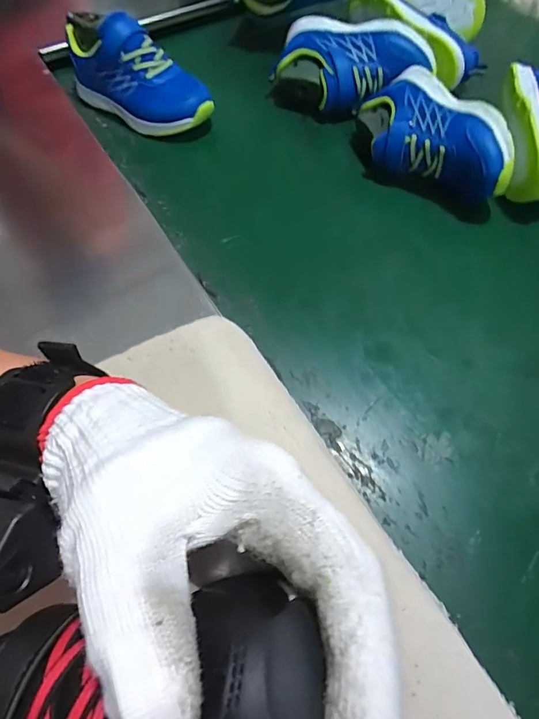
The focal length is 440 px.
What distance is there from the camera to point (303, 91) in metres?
0.488

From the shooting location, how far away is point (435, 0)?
0.553 metres

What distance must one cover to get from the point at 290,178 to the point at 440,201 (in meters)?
0.159

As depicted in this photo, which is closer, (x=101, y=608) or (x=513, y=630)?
(x=101, y=608)

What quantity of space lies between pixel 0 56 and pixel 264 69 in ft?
1.488

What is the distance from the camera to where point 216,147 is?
50.1cm

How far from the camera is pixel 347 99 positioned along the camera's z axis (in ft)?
1.610

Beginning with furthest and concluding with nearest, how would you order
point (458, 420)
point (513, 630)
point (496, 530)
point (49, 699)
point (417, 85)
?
point (417, 85) → point (458, 420) → point (496, 530) → point (513, 630) → point (49, 699)

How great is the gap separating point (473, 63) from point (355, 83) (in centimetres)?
15.5

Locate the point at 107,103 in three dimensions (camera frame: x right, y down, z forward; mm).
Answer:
(-184, -291, 495)

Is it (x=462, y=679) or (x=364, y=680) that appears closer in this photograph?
(x=364, y=680)

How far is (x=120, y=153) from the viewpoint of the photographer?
0.469 meters

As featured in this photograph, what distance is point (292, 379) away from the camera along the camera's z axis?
0.341 m

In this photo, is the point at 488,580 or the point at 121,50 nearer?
the point at 488,580

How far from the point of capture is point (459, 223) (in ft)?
1.428

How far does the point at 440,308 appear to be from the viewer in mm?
392

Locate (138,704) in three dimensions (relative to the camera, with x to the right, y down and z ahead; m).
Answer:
(-0.029, 0.075, 0.095)

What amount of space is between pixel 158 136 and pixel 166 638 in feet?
1.650

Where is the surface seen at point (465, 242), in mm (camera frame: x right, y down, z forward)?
(192, -115, 425)

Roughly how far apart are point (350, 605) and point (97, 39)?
0.554 m

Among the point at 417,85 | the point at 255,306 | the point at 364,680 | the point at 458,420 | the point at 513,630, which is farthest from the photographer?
the point at 417,85

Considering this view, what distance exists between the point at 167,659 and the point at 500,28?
917mm

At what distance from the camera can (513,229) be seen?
1.390 ft
